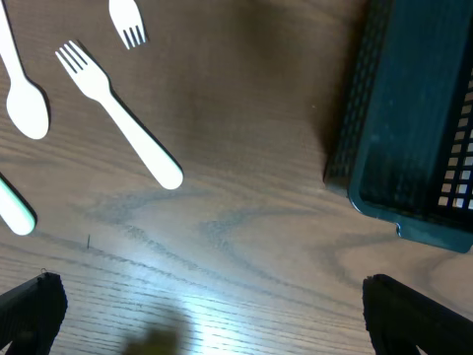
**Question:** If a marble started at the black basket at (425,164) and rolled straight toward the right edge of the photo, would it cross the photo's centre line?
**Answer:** no

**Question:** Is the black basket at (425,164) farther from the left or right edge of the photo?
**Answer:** left

